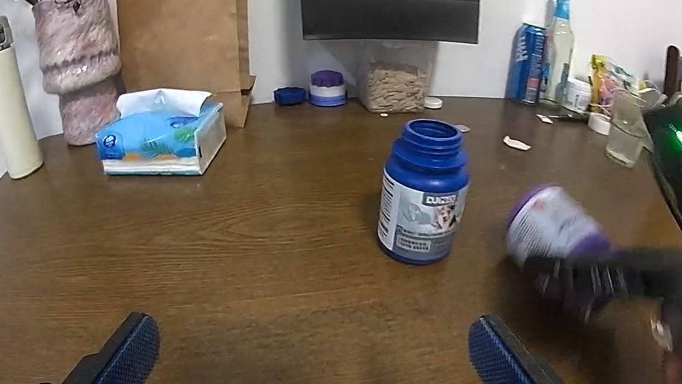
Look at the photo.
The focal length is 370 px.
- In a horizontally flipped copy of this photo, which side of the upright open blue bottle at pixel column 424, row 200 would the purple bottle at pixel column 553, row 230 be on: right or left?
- Left.
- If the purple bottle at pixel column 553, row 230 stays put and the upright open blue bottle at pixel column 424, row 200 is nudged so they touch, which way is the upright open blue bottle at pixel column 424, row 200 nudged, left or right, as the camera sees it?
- Right.
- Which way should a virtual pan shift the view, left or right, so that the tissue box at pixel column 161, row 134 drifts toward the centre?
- Left.
